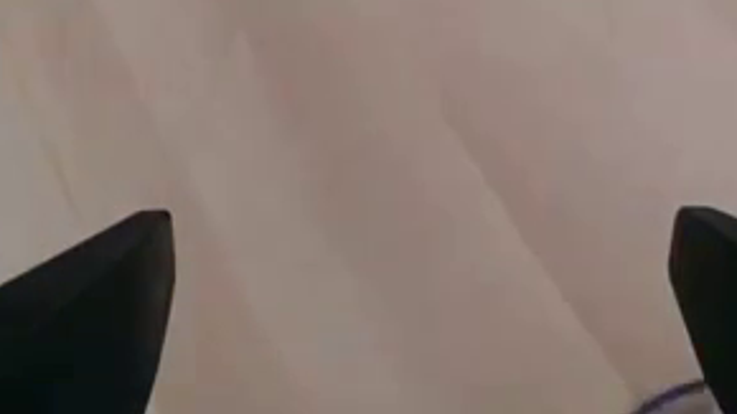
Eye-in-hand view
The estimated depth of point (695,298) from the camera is four inches.
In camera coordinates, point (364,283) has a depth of eleven inches.
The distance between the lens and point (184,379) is twelve inches.
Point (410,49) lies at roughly twelve inches from the camera.
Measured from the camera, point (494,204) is eleven inches away.
